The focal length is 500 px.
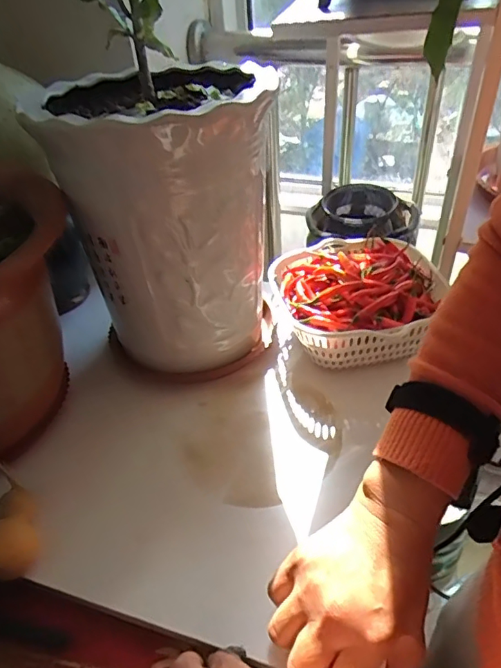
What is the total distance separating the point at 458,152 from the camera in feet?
2.096

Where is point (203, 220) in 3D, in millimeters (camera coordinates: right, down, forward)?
(-43, -105, 464)

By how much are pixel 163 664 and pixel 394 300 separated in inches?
15.34

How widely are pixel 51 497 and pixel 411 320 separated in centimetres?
39.3

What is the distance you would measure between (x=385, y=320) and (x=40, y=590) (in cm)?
39.1

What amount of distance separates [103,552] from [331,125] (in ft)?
2.020

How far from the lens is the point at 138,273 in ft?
1.597

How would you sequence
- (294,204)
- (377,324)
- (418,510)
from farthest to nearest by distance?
(294,204) → (377,324) → (418,510)

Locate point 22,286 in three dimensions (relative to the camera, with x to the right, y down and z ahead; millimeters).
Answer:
(-177, -37, 391)

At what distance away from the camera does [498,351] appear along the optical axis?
13.80 inches

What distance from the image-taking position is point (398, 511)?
33.6 cm

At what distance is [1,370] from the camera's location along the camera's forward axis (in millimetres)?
429

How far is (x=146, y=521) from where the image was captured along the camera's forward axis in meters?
0.451

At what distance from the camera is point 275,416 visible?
1.740 ft

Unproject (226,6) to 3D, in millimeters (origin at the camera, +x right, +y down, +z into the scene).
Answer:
(-37, -497, 763)

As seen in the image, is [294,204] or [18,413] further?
[294,204]

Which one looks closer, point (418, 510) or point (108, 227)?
point (418, 510)

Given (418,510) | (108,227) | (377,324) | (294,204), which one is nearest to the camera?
(418,510)

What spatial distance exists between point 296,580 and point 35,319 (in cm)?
30.3

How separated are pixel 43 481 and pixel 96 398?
0.112m

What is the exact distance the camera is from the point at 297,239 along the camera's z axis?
101.4 centimetres

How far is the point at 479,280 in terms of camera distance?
0.354 m

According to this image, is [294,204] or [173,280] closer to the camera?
[173,280]
